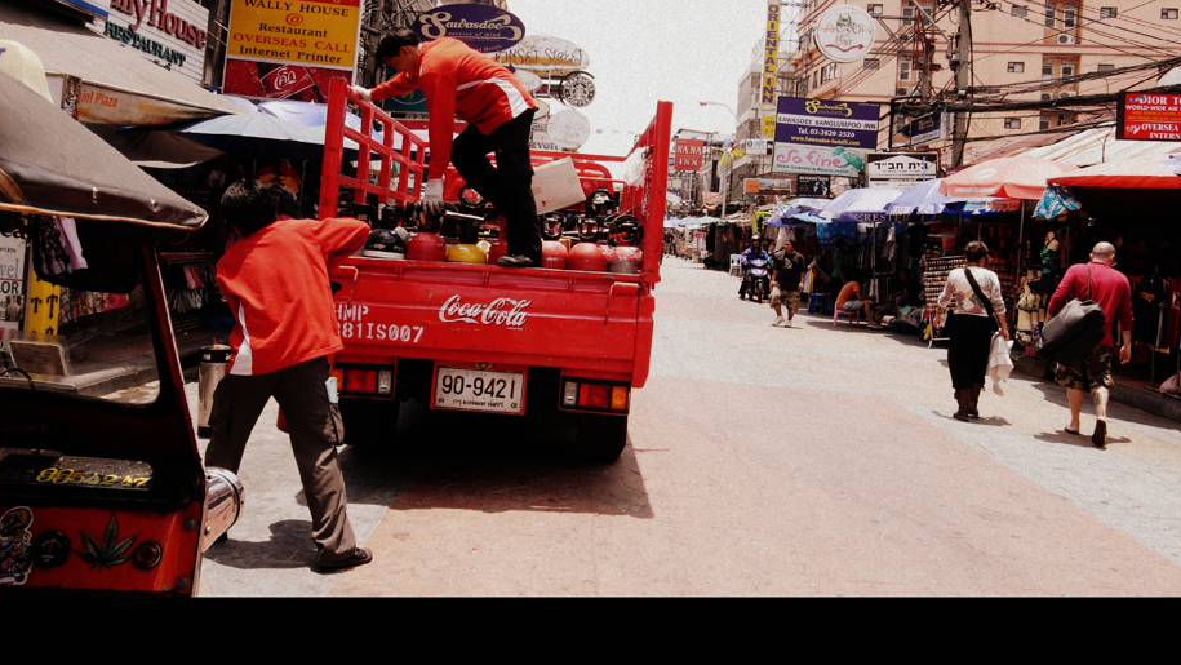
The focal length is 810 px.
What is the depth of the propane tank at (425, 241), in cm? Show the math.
Edges: (433, 217), (433, 260)
Physical size ≈ 26.9 cm
Size in the image = 260 - 217 = 43 px
Distance from the camera = focal length × physical size / size in the image = 810 × 26.9 / 43 = 506.7 cm
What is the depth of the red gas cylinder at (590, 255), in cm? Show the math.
Edges: (567, 257), (608, 257)
Physical size ≈ 26.7 cm
Size in the image = 608 - 567 = 41 px
Distance from the camera = focal length × physical size / size in the image = 810 × 26.7 / 41 = 527.5 cm
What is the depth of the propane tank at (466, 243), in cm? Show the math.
Edges: (466, 218), (466, 263)
Physical size ≈ 28.8 cm
Size in the image = 263 - 218 = 45 px
Distance from the camera = focal length × physical size / size in the image = 810 × 28.8 / 45 = 518.4 cm
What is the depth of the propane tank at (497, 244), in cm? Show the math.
Edges: (505, 217), (491, 264)
Physical size ≈ 33.2 cm
Size in the image = √((505 - 491)² + (264 - 217)²) = 49 px
Distance from the camera = focal length × physical size / size in the image = 810 × 33.2 / 49 = 548.8 cm
